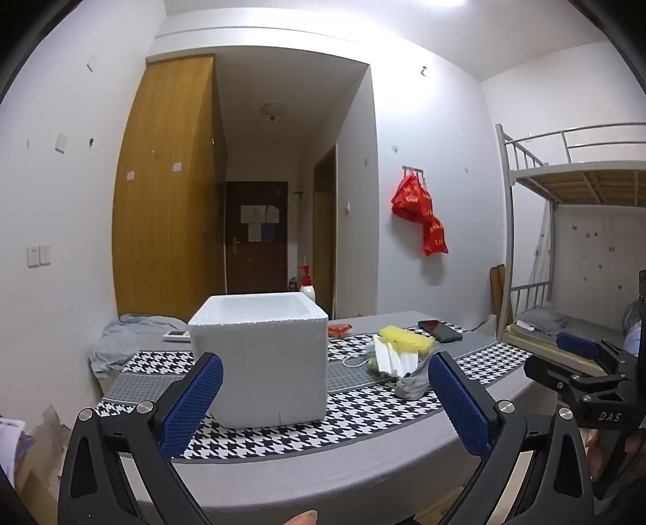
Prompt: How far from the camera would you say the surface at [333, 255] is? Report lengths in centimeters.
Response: 273.6 cm

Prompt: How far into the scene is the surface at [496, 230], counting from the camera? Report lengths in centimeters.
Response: 209.3 cm

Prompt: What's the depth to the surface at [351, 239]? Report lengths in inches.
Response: 83.3 in

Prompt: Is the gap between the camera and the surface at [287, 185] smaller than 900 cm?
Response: yes

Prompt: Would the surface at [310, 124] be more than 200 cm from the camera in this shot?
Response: yes

